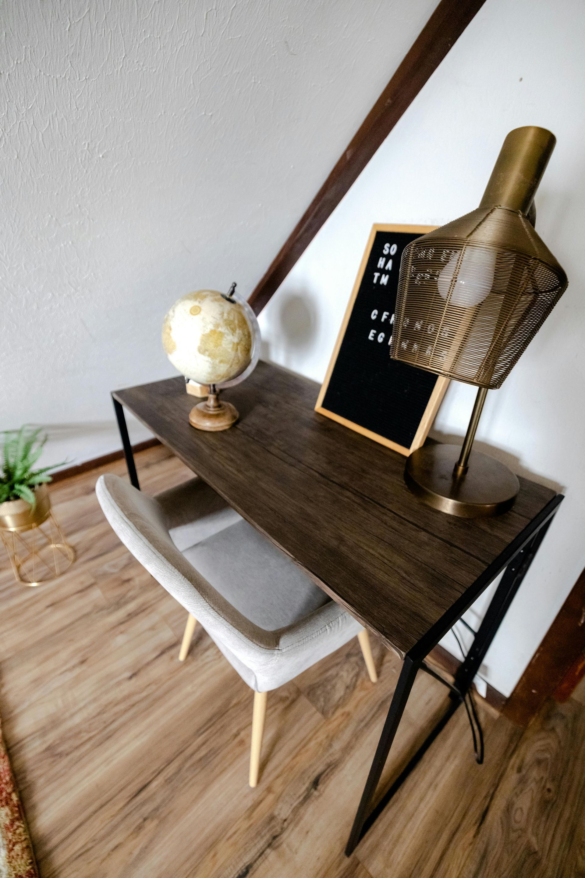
Operator: Which of the world globe sphere at <209, 336> and the desk at <351, 524> is at the greater distance from the camera?
Robot: The world globe sphere
Operator: Could you estimate how far the lamp gold top cylinder at <519, 169> is from the camera, in inches?
Robot: Roughly 24.2 inches
Operator: Report the depth value at the gold lamp at <477, 318>. (in inches)
Robot: Roughly 25.4 inches
